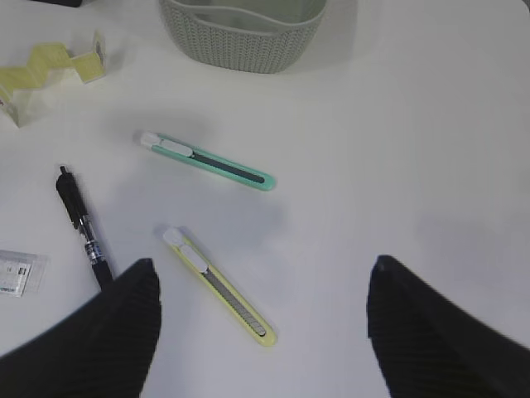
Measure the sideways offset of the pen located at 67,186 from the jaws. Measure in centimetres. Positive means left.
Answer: 16.3
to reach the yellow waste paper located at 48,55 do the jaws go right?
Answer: no
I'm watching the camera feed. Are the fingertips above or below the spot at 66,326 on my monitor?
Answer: above
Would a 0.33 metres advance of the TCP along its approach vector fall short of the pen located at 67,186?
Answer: no
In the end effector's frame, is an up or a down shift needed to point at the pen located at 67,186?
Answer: down
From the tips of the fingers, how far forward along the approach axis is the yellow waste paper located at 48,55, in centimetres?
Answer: 29.6
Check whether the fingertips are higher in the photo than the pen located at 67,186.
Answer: no
